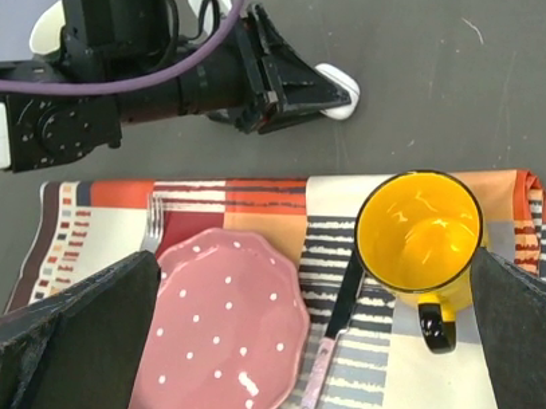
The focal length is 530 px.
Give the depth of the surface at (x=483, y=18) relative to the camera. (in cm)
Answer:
49.2
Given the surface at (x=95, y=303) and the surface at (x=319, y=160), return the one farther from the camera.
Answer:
surface at (x=319, y=160)
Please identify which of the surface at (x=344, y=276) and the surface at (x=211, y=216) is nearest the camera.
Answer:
surface at (x=344, y=276)
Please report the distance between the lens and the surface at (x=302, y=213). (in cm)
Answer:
48.9
